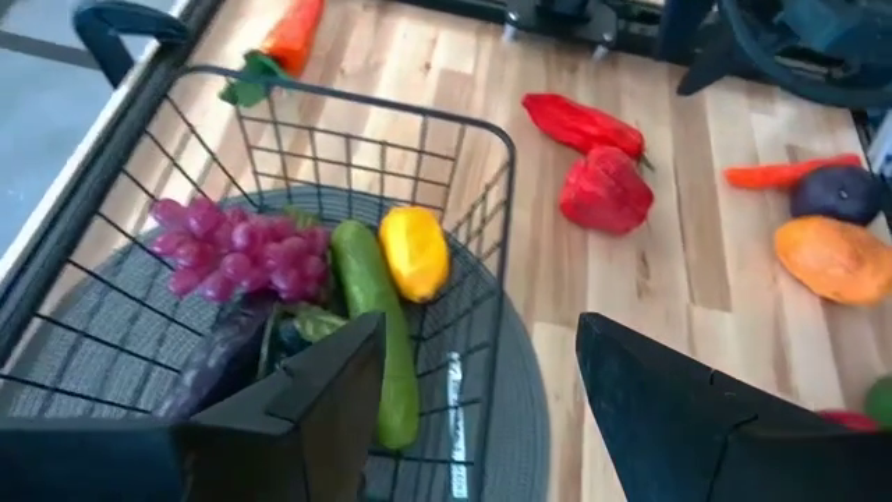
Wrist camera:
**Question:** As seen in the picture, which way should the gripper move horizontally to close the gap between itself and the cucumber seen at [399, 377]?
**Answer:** Left.

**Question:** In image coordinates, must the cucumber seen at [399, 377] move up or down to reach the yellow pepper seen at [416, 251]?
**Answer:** Up.

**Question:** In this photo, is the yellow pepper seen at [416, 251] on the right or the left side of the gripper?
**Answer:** Left.

